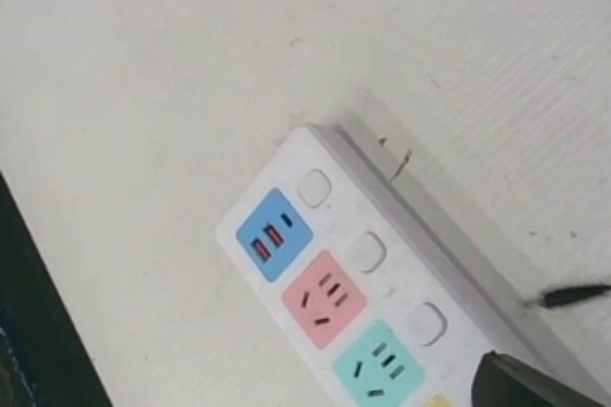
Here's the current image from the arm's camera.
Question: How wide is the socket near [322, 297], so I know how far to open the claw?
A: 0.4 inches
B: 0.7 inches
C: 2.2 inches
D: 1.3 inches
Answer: D

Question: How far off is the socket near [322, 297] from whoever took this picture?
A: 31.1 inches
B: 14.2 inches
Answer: B

